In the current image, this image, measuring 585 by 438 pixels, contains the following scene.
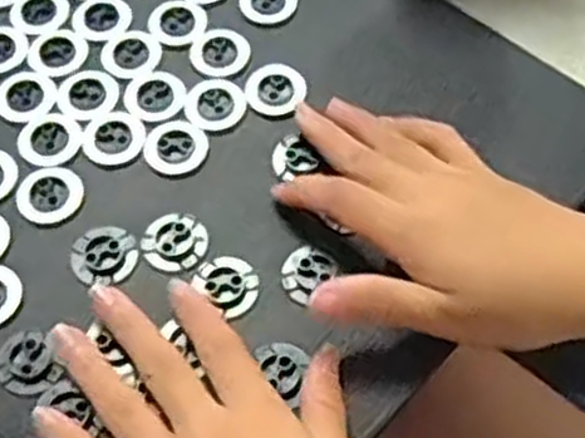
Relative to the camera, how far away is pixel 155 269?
1.332 feet

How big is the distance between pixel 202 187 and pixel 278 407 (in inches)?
4.73

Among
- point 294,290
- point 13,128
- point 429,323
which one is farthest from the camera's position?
point 13,128

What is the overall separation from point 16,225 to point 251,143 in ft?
0.355

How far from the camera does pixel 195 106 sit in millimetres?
446

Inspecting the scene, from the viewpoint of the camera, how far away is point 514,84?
46.1 centimetres

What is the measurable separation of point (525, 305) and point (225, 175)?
14.9cm

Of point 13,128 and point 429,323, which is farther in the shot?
point 13,128

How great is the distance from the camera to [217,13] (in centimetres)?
47.5

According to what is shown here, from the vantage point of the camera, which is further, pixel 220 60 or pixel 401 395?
pixel 220 60

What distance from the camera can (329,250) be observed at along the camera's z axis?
1.371 feet

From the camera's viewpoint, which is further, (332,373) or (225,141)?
(225,141)

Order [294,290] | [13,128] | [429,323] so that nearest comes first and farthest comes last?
1. [429,323]
2. [294,290]
3. [13,128]

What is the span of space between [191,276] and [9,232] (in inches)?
3.22

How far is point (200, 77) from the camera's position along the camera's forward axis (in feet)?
1.494

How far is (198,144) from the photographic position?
0.437 meters

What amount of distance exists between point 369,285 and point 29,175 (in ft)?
0.548

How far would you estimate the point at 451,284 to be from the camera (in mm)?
355

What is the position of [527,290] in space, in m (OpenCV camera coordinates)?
(0.088, 0.027, 0.351)

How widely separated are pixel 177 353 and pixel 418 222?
0.352 feet

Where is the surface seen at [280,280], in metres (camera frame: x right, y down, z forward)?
(-0.005, 0.026, 0.402)

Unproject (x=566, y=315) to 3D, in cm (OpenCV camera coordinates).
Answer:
(10.4, 3.7, 35.3)

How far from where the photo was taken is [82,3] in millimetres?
480
